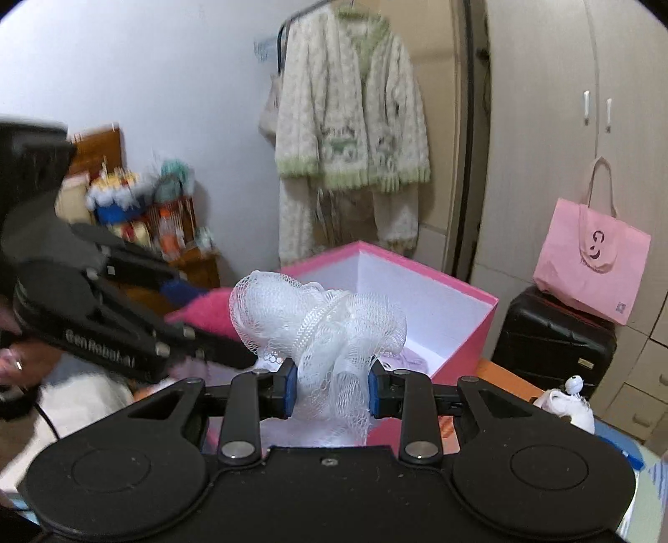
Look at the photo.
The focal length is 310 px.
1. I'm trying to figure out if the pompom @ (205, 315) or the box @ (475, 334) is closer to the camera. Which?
The pompom
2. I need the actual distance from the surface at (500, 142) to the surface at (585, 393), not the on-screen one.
77.5 centimetres
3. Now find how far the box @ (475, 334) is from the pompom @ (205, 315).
22.4 centimetres
